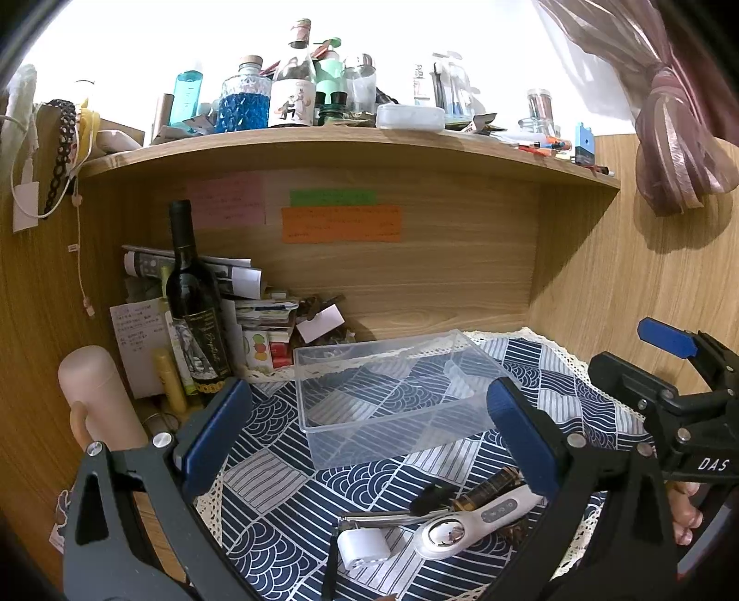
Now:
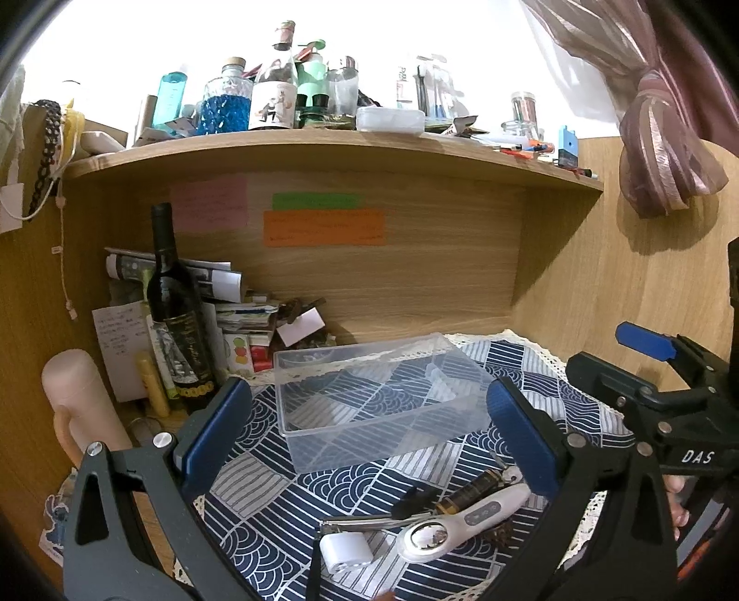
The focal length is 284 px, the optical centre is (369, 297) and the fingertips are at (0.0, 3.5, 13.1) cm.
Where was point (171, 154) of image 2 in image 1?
[189, 151]
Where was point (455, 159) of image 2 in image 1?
[474, 156]
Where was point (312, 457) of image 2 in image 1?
[331, 454]
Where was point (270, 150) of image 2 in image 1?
[290, 148]
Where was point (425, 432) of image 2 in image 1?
[443, 429]
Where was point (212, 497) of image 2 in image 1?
[229, 493]
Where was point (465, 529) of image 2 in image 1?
[482, 526]
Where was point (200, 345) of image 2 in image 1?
[219, 341]
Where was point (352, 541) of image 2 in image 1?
[369, 538]
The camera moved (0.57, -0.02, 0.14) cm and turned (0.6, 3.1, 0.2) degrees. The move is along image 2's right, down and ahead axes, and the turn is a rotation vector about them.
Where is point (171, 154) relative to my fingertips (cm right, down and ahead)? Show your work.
Same point in image 1: (189, 151)
Lens distortion: too large to triangulate
Estimated depth ≈ 19.8 cm
Right of the camera ≈ -19.2 cm
Down from the camera ≈ -13.9 cm
From the fingertips = (right, down, depth) - fingertips = (-19.2, -13.9, 19.8) - (0.0, 3.5, 13.1) = (-19.2, -17.4, 6.7) cm
Between the fingers? no
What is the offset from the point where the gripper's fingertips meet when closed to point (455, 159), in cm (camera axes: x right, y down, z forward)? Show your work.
Same point in image 1: (474, 156)
Lens distortion: too large to triangulate
Estimated depth ≈ 28.4 cm
Right of the camera ≈ 9.8 cm
Down from the camera ≈ -15.7 cm
From the fingertips = (right, down, depth) - fingertips = (9.8, -15.7, 28.4) - (0.0, 3.5, 13.1) = (9.8, -19.2, 15.3) cm
Between the fingers? no
